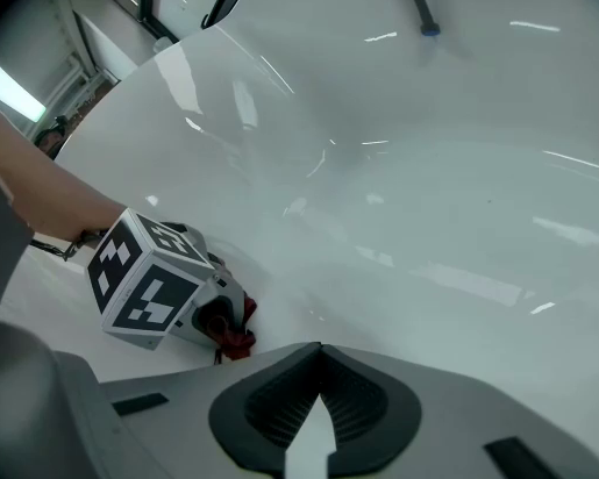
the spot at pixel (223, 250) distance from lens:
276 millimetres
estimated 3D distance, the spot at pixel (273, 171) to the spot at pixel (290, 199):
57 millimetres
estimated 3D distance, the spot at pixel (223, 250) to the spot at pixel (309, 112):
292 millimetres
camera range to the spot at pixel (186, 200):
270 millimetres
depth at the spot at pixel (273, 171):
297 millimetres
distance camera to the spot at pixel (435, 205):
184 millimetres
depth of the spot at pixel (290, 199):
295 millimetres
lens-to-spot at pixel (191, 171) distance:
271 millimetres
